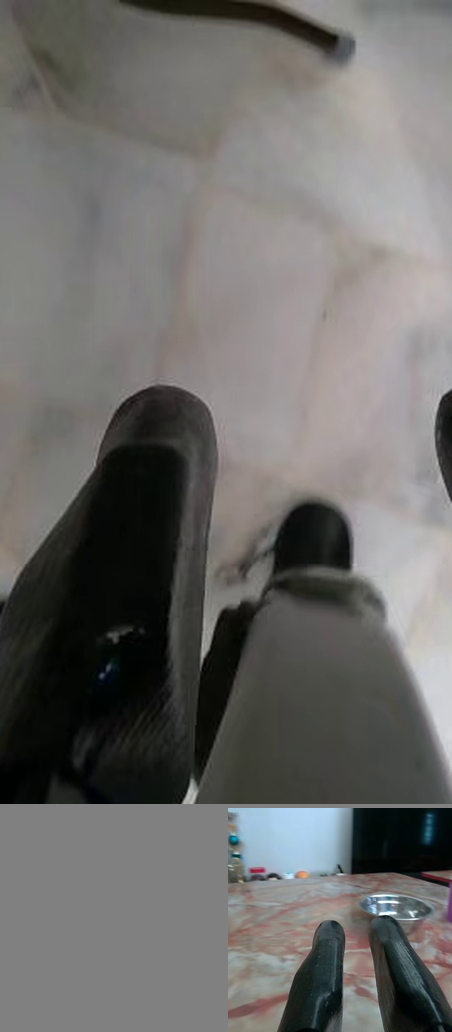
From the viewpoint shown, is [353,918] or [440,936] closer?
[440,936]

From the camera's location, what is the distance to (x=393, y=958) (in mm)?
66

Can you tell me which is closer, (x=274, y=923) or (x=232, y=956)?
(x=232, y=956)

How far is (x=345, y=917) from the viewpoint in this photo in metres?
0.45

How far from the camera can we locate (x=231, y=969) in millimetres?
283

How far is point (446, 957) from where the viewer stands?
29.7 centimetres

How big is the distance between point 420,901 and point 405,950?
360 mm

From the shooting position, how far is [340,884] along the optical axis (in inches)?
30.21

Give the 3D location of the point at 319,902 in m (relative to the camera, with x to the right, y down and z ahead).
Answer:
(-0.061, -0.052, 0.555)

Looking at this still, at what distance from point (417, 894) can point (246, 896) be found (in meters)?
0.57

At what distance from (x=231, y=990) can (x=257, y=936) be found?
0.14 m

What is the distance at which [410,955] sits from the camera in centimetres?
6.6

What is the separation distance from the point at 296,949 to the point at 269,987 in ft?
0.30

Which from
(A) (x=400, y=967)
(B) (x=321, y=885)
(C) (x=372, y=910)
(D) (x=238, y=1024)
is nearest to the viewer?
(A) (x=400, y=967)

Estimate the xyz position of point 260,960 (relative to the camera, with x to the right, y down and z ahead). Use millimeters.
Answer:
(-129, 64, 302)

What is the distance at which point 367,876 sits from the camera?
0.91m

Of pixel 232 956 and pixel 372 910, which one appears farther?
pixel 372 910

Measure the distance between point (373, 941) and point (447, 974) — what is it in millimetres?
227

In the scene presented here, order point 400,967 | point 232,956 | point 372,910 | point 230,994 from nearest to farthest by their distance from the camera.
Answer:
point 400,967 < point 230,994 < point 232,956 < point 372,910

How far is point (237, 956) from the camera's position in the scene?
314 millimetres

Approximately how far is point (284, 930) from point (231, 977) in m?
0.15

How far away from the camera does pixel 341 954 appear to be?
2.86 inches

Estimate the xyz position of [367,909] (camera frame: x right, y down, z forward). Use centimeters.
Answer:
(5.9, -2.3, 39.7)
